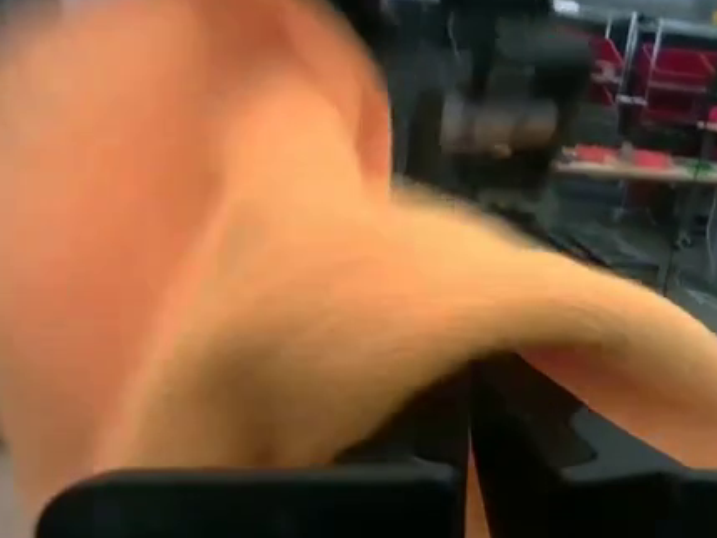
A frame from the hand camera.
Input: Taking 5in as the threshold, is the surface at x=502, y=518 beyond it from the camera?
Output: no
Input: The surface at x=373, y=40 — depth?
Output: 16.1cm
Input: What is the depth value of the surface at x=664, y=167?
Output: 264.4cm
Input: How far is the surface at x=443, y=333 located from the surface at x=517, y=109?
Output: 12.1cm
